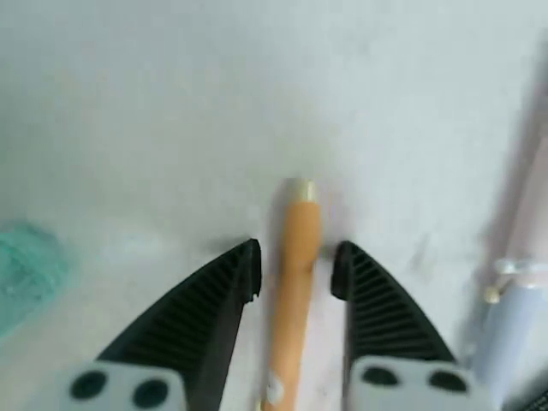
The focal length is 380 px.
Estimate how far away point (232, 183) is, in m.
0.117
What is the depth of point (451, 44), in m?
0.101
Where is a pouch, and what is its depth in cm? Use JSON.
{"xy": [26, 265], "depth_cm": 12.5}
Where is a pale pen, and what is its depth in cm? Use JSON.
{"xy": [515, 300], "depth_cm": 12.4}
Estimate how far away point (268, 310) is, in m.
0.135
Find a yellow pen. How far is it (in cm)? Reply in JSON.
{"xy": [295, 248], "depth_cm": 11.9}
